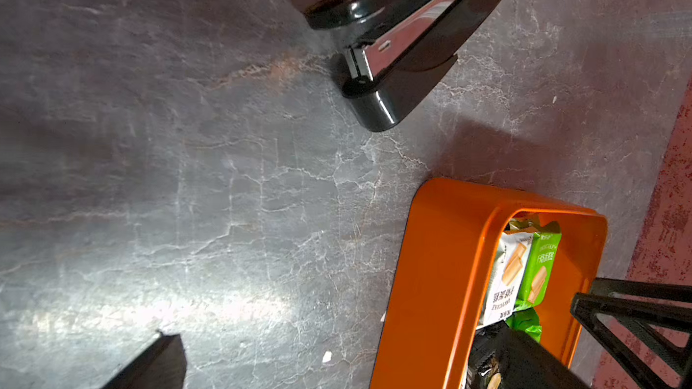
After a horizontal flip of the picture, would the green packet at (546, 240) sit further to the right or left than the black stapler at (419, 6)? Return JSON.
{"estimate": "left"}
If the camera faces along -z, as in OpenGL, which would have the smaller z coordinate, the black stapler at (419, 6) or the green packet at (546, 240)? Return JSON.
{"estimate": "the green packet"}
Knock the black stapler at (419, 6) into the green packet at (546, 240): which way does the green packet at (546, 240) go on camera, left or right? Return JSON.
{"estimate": "right"}
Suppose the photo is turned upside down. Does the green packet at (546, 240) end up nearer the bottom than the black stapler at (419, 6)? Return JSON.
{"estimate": "no"}
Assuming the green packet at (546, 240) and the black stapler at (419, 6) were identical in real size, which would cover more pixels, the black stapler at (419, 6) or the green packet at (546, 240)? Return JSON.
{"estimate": "the black stapler"}
